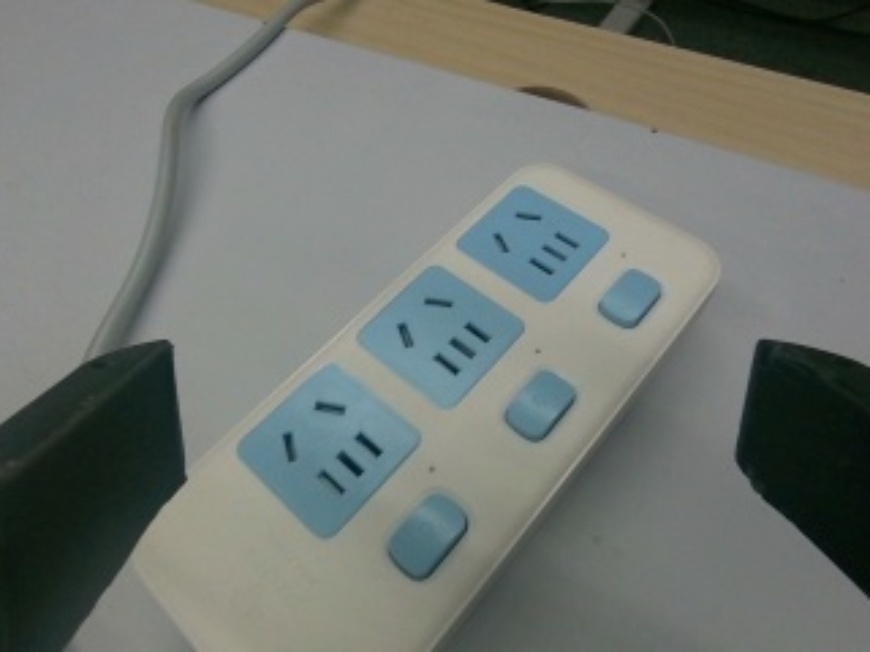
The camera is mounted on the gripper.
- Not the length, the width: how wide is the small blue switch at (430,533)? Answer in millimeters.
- Approximately 11 mm
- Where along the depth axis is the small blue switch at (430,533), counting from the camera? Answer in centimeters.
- Approximately 13.2 cm
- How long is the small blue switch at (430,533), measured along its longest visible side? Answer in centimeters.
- Approximately 1.9 cm
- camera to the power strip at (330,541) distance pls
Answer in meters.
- Approximately 0.133 m
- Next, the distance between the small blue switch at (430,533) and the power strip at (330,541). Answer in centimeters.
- Approximately 2.3 cm
